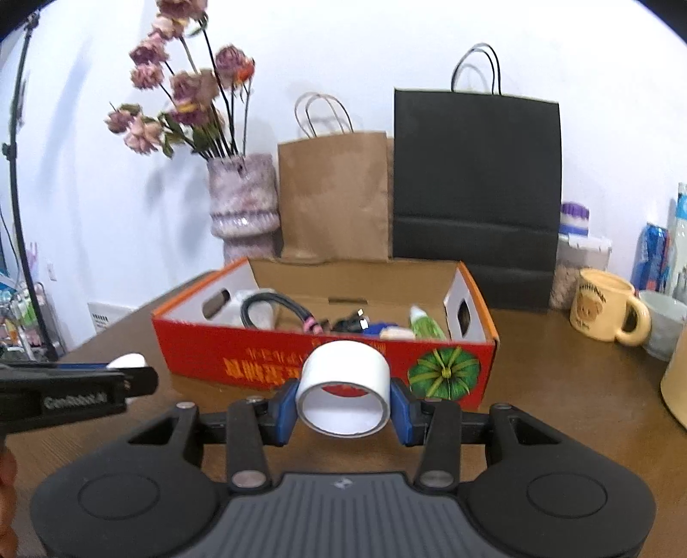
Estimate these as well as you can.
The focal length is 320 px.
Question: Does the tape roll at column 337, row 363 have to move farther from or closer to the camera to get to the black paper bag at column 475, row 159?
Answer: farther

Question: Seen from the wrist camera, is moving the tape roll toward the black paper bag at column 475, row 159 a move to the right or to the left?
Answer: right

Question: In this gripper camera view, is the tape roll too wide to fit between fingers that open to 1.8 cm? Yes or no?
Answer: Yes.

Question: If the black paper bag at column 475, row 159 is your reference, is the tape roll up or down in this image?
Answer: down

